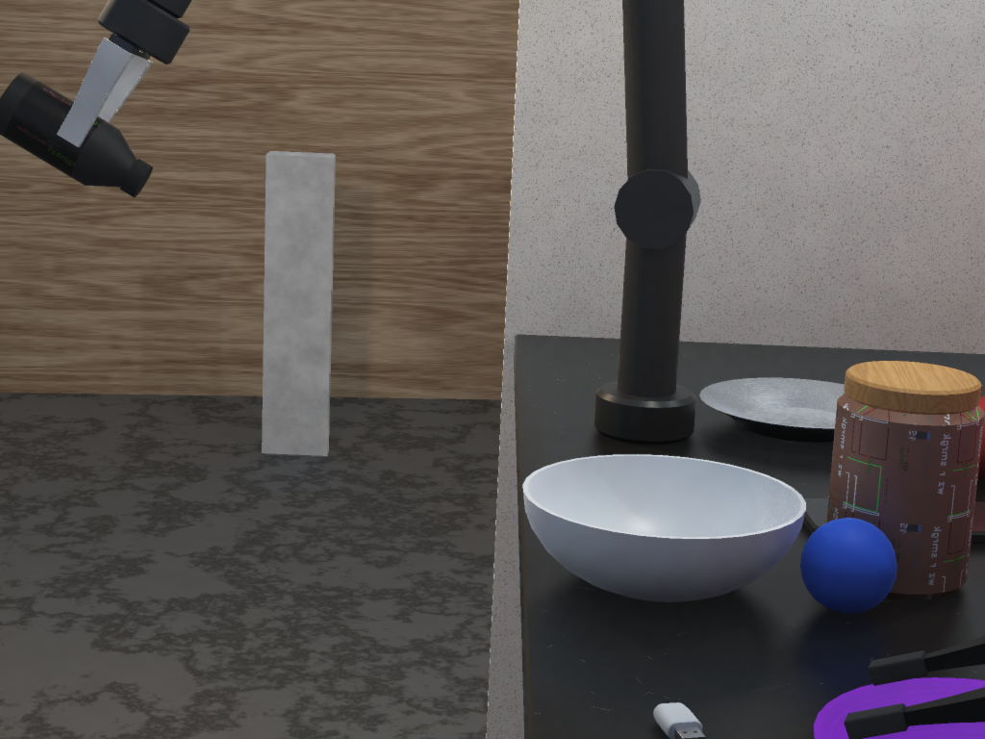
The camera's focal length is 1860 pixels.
0.97 meters: is the surface at (671, 313) farther than that from the camera? Yes or no?
Yes

Camera distance of the bowl at pixel (662, 511), in m?
1.22

What depth does the camera see the bottle at pixel (40, 125) at, in m?
1.51

Say the depth of the plate at pixel (779, 406). Give it in m.
1.58

What distance separates the plate at pixel (779, 406) from the jar at pixel (911, 467), in m?
0.47

